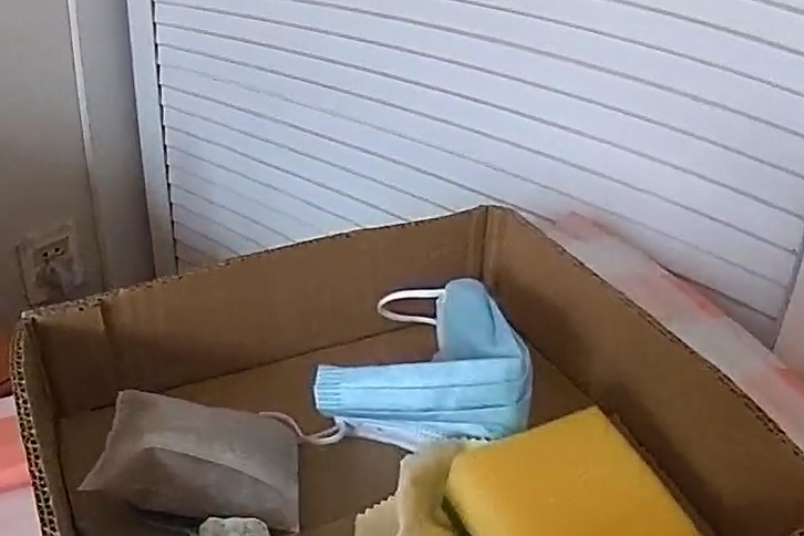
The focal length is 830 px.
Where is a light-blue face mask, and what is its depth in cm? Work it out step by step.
Location: (475, 389)
Edges: (315, 381), (527, 351)
Apparent size = sqrt((527 - 315)**2 + (381 - 351)**2) = 214 px
Real size ~ 8.5 cm
Distance = focal length * real size / apparent size = 830 * 8.5 / 214 = 33.0 cm
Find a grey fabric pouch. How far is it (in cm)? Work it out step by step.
Location: (186, 459)
Edges: (106, 442), (298, 480)
Apparent size = sqrt((298 - 106)**2 + (480 - 442)**2) = 196 px
Real size ~ 7.8 cm
Distance = focal length * real size / apparent size = 830 * 7.8 / 196 = 33.0 cm
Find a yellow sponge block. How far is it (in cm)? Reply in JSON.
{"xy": [568, 494], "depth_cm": 28.7}
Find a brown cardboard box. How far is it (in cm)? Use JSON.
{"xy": [241, 333], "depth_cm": 40.0}
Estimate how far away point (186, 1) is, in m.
0.80
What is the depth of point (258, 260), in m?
0.39
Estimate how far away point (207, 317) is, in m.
0.39
